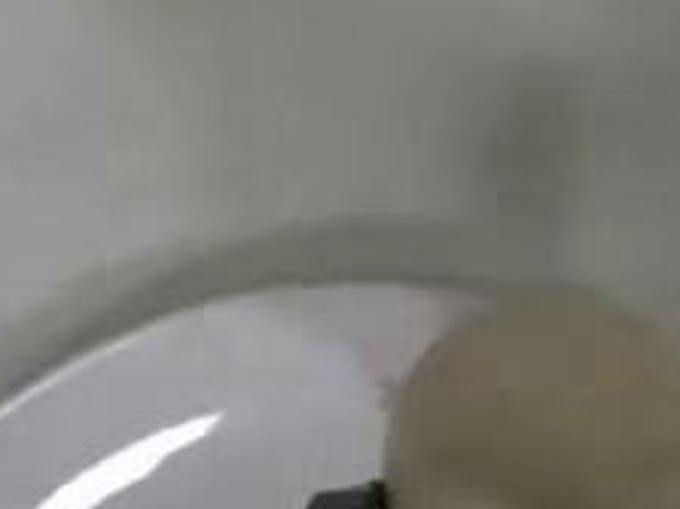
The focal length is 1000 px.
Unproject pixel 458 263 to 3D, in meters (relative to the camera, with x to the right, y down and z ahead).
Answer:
(0.038, 0.003, 0.316)

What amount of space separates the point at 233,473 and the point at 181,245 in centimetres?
7.2

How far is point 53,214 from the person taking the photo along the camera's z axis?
32.2 centimetres

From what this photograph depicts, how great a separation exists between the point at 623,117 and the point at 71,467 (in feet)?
0.656

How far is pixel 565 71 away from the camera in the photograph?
1.063ft

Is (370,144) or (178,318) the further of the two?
(370,144)

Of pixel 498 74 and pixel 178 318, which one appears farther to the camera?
pixel 498 74

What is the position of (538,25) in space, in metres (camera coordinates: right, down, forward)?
(0.066, -0.076, 0.326)

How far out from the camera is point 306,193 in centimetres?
32.1

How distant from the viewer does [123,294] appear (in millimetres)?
318

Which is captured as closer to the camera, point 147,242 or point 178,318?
point 178,318

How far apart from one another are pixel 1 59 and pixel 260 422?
0.138 meters

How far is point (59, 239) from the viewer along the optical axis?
0.320 meters

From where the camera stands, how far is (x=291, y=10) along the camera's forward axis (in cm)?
32.9

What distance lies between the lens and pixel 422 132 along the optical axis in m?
0.322

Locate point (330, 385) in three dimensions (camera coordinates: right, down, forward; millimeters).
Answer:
(-2, 39, 298)

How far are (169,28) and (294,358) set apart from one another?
0.372 ft

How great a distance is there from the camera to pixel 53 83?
1.074 ft

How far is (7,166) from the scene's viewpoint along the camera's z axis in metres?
0.324

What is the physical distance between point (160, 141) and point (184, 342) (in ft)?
0.222

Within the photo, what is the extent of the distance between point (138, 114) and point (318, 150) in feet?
0.185
